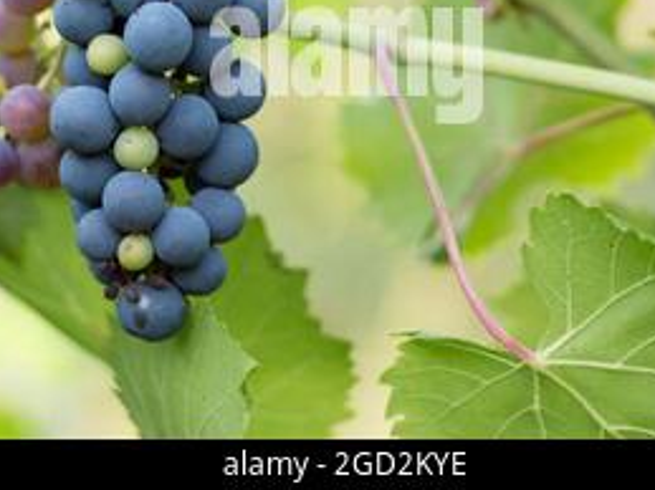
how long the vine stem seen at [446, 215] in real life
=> 8.6 centimeters.
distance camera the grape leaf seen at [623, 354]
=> 60.0 centimeters.
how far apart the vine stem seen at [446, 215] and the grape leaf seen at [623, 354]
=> 5.9 centimeters.
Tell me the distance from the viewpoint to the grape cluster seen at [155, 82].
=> 57.2 centimeters.
